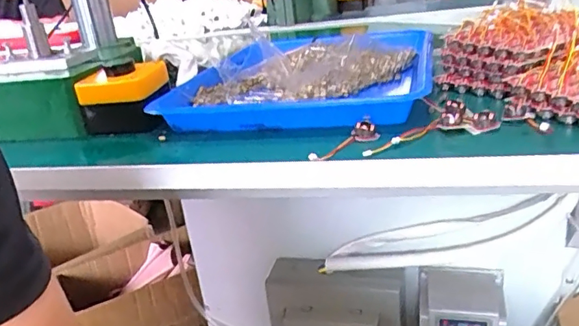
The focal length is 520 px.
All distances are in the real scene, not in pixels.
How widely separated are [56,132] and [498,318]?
1.816 ft

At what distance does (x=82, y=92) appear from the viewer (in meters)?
0.490

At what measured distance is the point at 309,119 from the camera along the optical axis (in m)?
0.430

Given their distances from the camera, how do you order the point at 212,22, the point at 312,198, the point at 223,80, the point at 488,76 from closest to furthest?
the point at 488,76 < the point at 223,80 < the point at 312,198 < the point at 212,22

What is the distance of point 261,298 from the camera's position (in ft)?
2.841

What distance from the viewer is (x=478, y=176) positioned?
1.113 ft

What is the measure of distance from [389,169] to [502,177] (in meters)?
0.072

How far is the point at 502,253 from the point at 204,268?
47.8 centimetres

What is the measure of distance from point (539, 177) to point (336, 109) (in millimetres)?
154

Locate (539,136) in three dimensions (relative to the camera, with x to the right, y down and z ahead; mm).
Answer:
(178, -19, 370)

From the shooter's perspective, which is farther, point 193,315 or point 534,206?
point 193,315

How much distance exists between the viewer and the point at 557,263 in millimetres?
709

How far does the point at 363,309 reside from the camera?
2.337 feet

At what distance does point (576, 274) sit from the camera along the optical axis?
0.718 metres

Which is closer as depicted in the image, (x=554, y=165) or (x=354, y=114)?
(x=554, y=165)

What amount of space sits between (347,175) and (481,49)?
0.677ft

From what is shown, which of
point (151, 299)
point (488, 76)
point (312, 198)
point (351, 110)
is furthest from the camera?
point (151, 299)

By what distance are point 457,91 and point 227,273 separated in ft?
1.758

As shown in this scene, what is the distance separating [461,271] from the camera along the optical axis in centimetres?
72.6

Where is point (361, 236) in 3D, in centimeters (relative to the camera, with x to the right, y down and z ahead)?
(10.5, 10.7, 75.5)

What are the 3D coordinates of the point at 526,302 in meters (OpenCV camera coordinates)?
(0.341, 0.201, 0.744)

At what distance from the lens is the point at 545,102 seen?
1.279ft

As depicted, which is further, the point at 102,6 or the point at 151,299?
the point at 151,299
